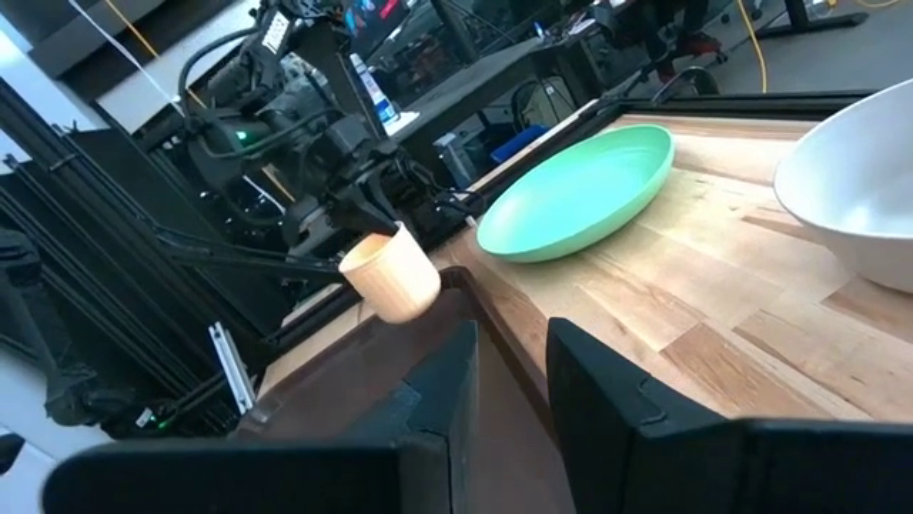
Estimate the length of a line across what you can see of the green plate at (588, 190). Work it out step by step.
Real size: about 23.7 cm
Endpoints: (485, 250), (672, 143)
Size in pixels = sqrt((672 - 485)^2 + (250 - 143)^2) = 215 px
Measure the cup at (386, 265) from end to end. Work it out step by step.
Real size: about 11.2 cm
Endpoints: (364, 240), (426, 311)
Size in pixels = sqrt((426 - 364)^2 + (311 - 240)^2) = 94 px
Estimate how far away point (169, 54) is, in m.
2.968
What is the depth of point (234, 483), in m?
0.035
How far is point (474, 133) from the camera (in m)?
4.245
